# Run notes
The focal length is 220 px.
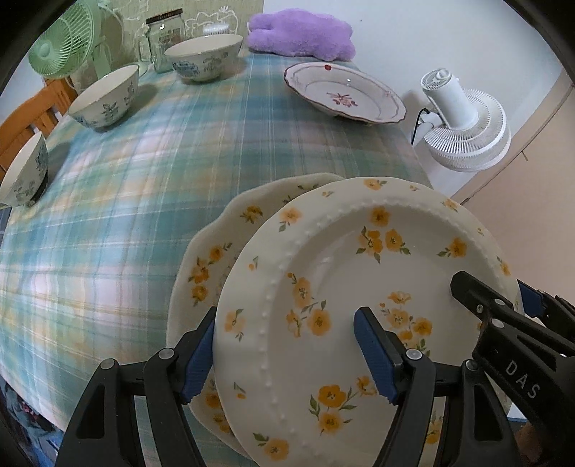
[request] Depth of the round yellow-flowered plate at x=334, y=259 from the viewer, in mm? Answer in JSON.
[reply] {"value_mm": 126}
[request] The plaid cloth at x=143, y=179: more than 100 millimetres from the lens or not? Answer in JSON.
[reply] {"value": true}
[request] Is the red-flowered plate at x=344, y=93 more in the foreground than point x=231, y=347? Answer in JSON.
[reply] {"value": false}
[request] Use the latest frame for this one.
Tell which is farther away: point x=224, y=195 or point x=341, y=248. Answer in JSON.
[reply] {"value": "point x=224, y=195"}
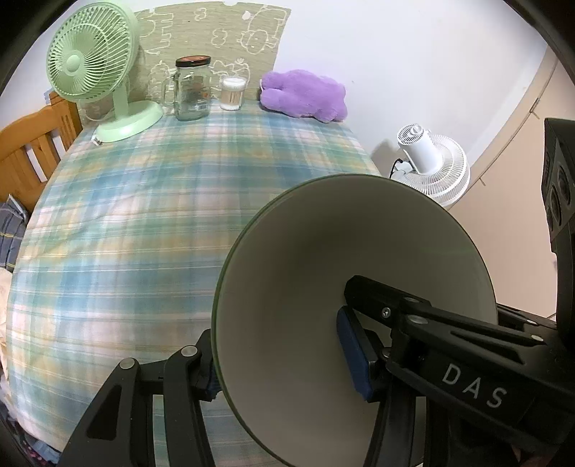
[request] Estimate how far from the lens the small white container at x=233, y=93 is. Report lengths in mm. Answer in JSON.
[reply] {"value_mm": 387}
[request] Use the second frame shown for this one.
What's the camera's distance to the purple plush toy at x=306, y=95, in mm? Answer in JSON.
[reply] {"value_mm": 418}
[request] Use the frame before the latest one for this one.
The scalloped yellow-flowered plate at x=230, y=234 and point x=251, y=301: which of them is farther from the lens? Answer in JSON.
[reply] {"value": "scalloped yellow-flowered plate at x=230, y=234"}
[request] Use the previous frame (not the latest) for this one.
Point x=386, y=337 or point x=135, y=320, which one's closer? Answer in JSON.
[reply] {"value": "point x=386, y=337"}
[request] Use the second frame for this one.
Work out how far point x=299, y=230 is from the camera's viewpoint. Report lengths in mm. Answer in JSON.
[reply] {"value_mm": 96}
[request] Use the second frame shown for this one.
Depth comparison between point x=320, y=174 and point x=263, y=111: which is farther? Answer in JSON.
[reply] {"value": "point x=263, y=111"}
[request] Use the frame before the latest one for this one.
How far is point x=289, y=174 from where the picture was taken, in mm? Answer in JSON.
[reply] {"value_mm": 198}
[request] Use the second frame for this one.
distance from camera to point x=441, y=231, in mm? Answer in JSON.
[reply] {"value_mm": 92}
